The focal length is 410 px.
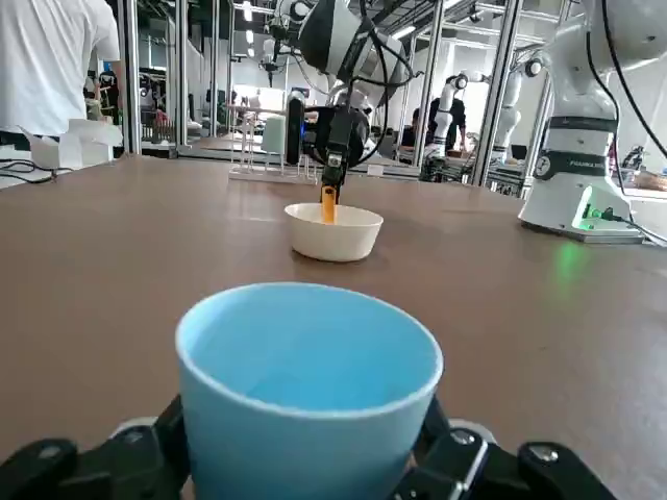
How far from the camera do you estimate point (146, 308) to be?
1.005 feet

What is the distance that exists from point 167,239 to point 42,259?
129mm

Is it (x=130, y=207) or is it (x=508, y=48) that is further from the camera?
(x=508, y=48)

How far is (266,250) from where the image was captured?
478mm

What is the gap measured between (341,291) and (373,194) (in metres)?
0.864

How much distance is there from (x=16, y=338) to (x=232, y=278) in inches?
6.73

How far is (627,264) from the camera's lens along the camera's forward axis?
0.597 m

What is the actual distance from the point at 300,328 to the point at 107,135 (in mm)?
1224

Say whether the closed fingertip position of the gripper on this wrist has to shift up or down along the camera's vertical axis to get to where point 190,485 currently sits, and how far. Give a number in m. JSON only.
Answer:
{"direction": "down", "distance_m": 0.042}

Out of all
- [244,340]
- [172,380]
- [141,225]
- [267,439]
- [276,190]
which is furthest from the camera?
[276,190]

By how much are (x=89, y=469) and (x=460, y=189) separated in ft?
4.365

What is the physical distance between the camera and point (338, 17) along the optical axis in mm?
544

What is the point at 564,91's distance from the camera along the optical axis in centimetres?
71.5

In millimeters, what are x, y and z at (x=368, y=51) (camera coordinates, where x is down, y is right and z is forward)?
(-286, 46, 562)

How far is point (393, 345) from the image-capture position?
0.455 feet

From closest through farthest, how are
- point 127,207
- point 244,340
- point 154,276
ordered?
1. point 244,340
2. point 154,276
3. point 127,207

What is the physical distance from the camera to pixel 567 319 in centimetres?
37.0

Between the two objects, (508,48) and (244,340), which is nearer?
(244,340)

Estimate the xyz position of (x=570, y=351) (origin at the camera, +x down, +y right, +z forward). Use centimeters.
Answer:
(7.4, 18.2, 31.0)

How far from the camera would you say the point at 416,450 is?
4.90 inches

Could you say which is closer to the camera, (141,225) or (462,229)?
(141,225)

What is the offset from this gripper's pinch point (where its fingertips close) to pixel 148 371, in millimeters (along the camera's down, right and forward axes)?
(17, -100, 77)

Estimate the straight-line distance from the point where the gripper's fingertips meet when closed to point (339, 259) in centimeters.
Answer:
30.9

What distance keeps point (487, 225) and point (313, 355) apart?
0.691 meters

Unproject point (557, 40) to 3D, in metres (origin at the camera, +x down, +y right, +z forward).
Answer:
(-0.379, 0.389, 0.702)

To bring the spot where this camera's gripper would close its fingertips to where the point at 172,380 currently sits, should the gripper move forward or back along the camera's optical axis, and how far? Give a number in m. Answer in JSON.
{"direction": "forward", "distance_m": 0.071}

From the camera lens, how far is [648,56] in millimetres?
635
